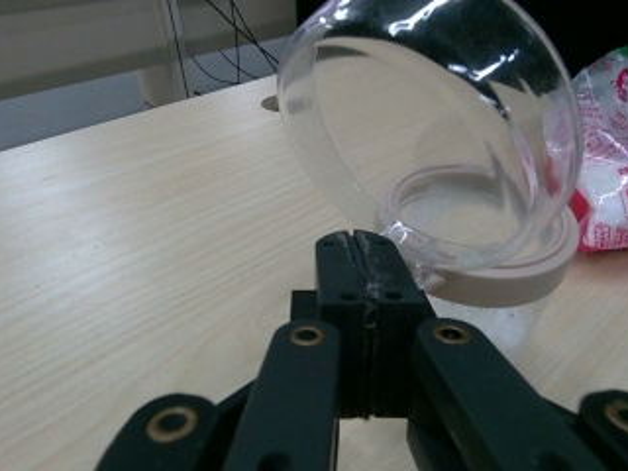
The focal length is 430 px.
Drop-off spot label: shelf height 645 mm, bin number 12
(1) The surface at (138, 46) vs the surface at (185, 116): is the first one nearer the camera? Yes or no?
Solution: no
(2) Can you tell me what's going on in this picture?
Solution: A dark gripper is holding a clear, tilted container over a light wood-look table, with a pale round object and a pink and white package nearby.
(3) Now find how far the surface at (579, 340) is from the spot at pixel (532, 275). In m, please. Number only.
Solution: 0.122
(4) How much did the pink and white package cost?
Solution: Can't tell from the photo
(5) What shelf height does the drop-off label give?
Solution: 645 mm
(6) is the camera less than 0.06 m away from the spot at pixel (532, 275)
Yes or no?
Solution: no
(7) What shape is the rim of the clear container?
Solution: Round, like a circle
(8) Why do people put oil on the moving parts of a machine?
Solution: Oil reduces friction, so the parts move smoothly and wear out more slowly.
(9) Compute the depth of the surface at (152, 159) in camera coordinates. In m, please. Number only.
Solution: 0.390
